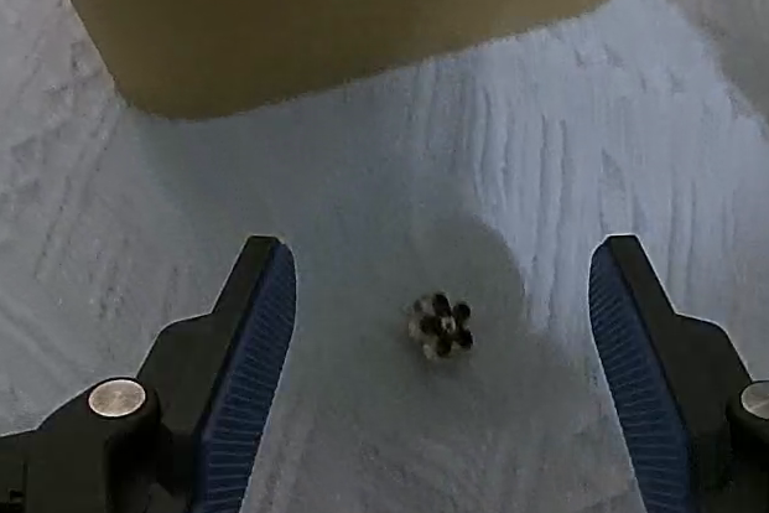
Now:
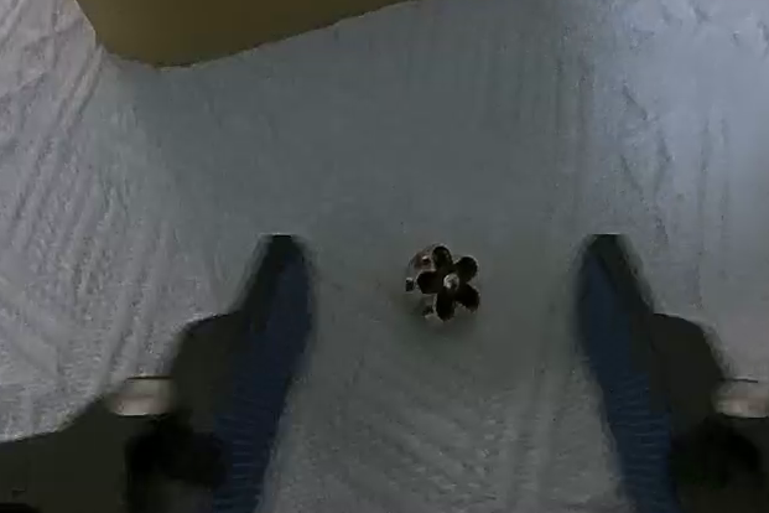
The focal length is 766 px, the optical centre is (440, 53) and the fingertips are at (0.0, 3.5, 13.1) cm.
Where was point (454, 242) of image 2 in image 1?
[451, 289]
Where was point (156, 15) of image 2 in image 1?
[175, 74]
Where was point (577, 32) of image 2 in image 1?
[561, 97]
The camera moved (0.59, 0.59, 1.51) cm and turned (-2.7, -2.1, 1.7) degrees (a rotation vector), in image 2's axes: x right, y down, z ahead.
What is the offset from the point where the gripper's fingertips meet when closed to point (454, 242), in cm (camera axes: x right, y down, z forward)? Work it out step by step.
Same point in image 1: (451, 289)
Lens distortion: small
With the camera's turn undone = (451, 289) rotated by (2.7, 2.1, -1.7) degrees = (485, 249)
Shift in x = 485 - 454 = 31 px
Pixels from centre = 485 - 440 = 45 px
Depth = (focal length × move right - pixels from centre × move ahead) / shift = (766 × 0.59 - 45 × 1.51) / 31 = (451.94 - 67.95) / 31 = 383.99 / 31 = 12.4 cm
Right of the camera = (x - centre x) × depth / focal length = (454 - 440) × 12.4 / 766 = 0.2 cm
Down from the camera = (y - centre y) × depth / focal length = (242 - 53) × 12.4 / 766 = 3.1 cm
Offset = (right, down, depth) - fingertips = (0.2, 3.1, 12.4) - (0.0, 3.5, 13.1) = (0.2, -0.4, -0.7) cm
Between the fingers? yes
